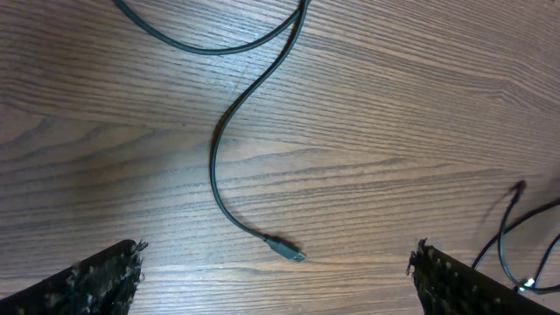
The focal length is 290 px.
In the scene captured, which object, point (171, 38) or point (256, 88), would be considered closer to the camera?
point (171, 38)

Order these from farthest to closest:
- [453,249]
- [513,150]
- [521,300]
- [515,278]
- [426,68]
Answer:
[515,278] → [453,249] → [513,150] → [426,68] → [521,300]

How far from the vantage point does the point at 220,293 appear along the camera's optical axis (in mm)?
273

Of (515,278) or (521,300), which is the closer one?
(521,300)

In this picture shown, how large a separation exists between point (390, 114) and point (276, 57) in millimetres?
126

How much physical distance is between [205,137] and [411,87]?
7.80 inches

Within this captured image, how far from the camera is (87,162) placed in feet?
0.649

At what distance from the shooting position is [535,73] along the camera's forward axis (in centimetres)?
32.5

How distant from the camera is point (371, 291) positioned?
0.350m

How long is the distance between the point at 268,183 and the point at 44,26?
184 millimetres

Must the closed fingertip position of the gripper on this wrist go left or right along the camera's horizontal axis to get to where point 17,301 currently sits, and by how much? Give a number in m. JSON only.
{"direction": "left", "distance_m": 0.052}

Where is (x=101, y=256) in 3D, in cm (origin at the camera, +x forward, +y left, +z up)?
(7.8, 5.0, -2.7)

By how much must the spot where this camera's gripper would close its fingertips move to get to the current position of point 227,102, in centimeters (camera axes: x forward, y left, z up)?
(12.3, 4.1, 7.6)

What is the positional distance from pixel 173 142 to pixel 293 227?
13.7cm

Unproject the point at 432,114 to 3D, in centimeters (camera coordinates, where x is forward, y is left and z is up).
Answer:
(29.1, -15.6, 4.6)

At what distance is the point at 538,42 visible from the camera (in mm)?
311

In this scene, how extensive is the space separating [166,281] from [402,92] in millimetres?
277

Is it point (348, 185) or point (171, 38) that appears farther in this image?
point (348, 185)

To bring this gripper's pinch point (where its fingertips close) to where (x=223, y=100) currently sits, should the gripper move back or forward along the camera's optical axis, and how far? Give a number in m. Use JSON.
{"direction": "forward", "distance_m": 0.121}

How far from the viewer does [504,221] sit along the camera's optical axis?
39.6 cm

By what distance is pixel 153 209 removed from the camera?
0.225 meters

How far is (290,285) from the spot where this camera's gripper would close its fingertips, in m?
0.229

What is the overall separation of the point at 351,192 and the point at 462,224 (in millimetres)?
192

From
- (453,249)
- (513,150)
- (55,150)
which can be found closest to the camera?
(55,150)

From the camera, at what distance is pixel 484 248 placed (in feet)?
1.334

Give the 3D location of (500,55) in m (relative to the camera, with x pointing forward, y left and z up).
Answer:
(0.298, -0.233, 0.109)

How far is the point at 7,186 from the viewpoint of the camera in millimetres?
187
